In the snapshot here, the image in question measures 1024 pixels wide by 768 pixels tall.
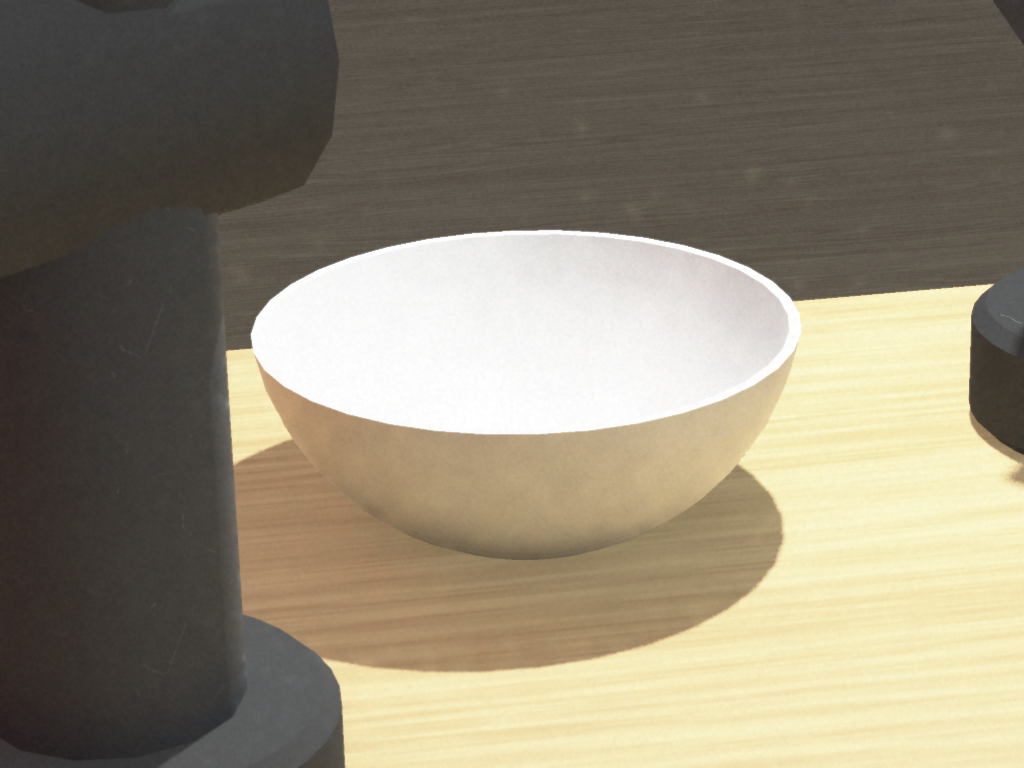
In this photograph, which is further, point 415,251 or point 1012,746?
point 415,251

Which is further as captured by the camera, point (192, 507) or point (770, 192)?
point (770, 192)

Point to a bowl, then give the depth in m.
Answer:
(527, 369), 0.946 m

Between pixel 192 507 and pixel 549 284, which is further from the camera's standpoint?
pixel 549 284

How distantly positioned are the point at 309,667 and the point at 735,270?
8.88 inches

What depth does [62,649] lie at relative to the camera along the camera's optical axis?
27.45 inches

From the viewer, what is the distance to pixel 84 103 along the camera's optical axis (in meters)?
0.638

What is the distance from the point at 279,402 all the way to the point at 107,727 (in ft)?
0.557

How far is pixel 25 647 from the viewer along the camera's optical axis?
0.701 meters

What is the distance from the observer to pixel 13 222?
2.092 feet

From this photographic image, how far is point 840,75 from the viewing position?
3270 mm

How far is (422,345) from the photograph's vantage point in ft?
3.088

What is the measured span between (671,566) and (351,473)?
3.53 inches

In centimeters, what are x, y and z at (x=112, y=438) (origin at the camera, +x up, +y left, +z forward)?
(-1.1, 8.2, 67.9)

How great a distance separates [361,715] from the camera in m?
0.796

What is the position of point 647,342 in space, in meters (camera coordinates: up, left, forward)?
(0.012, -0.039, 0.938)

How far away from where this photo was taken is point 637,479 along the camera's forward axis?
2.730ft
